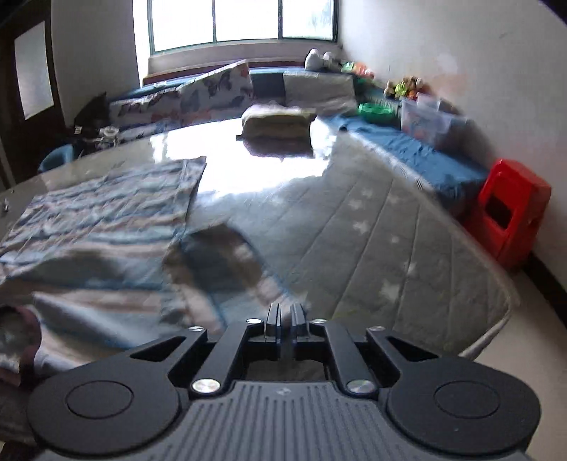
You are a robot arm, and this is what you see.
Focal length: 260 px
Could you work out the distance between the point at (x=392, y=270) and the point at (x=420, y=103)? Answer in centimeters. about 162.3 cm
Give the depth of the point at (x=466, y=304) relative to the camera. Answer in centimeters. about 21.1 cm
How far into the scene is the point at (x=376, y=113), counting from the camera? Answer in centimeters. about 161.2 cm
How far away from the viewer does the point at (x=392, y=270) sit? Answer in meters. about 0.248 m
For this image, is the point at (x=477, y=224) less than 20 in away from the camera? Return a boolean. false
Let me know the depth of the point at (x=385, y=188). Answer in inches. about 14.6 in
